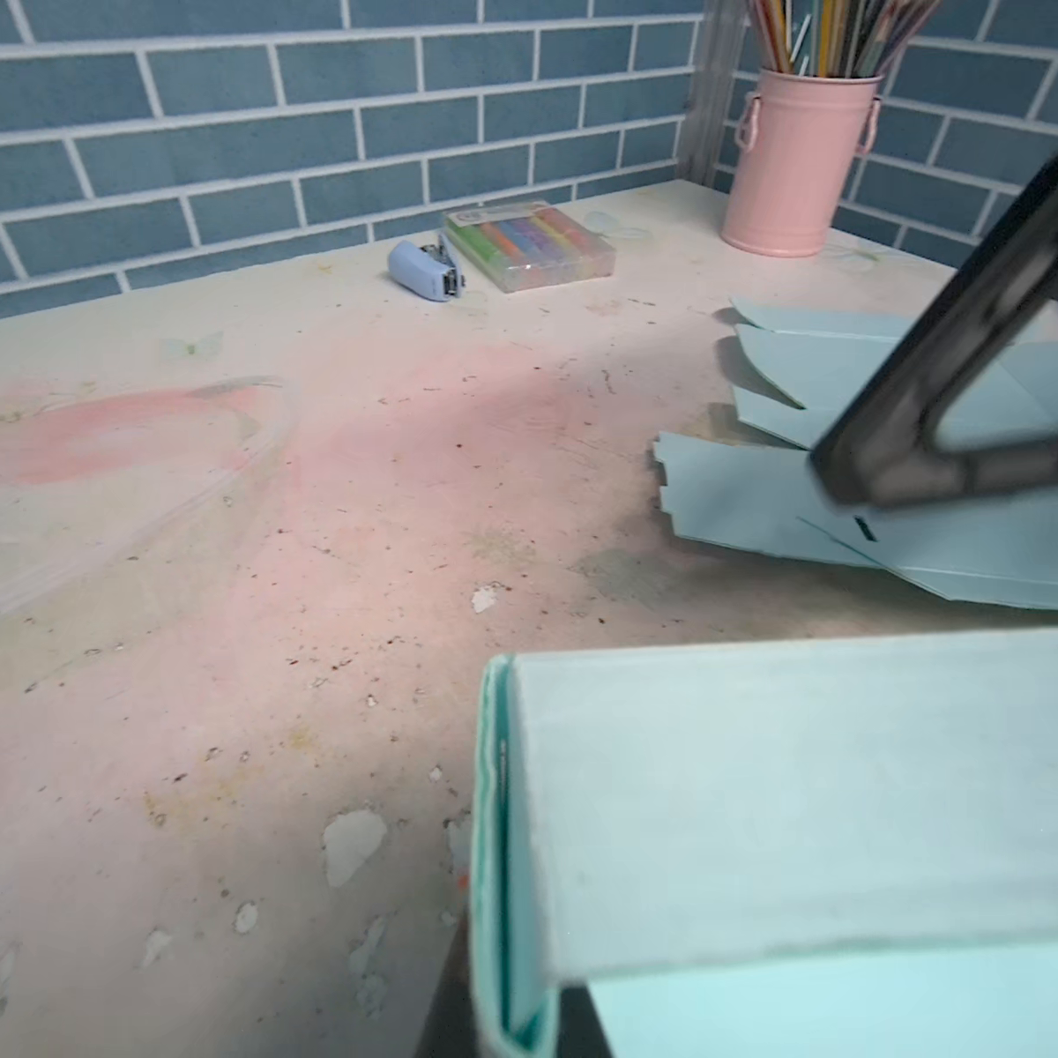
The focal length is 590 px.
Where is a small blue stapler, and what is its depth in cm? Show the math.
Location: (424, 266)
Endpoints: (393, 278), (458, 262)
Apparent size = √((458 - 393)² + (278 - 262)²) = 67 px
True size ≈ 5.4 cm
Depth = focal length · true size / apparent size = 590 · 5.4 / 67 = 47.6 cm
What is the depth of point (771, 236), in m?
0.522
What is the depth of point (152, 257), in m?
0.487
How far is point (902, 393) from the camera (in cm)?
10.1
